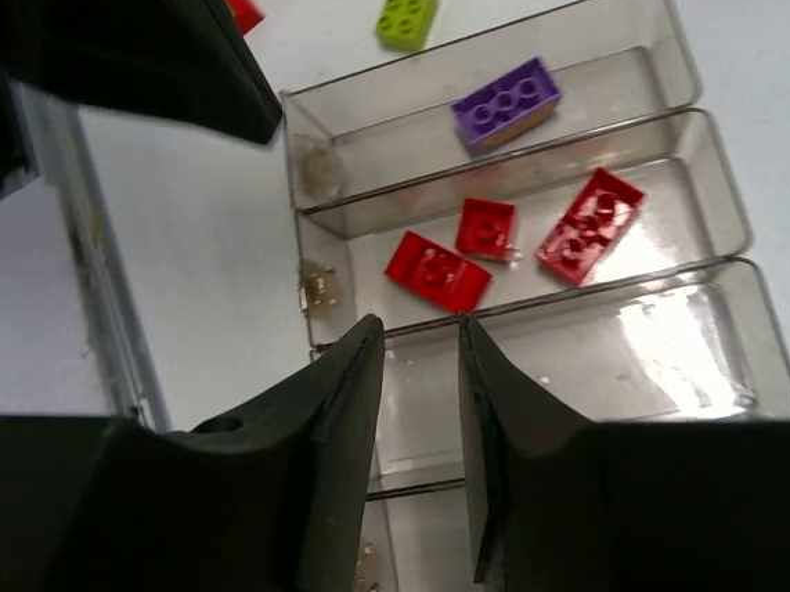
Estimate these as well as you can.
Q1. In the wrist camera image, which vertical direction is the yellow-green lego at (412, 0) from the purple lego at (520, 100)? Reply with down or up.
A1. Up

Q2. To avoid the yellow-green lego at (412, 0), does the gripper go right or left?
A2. Right

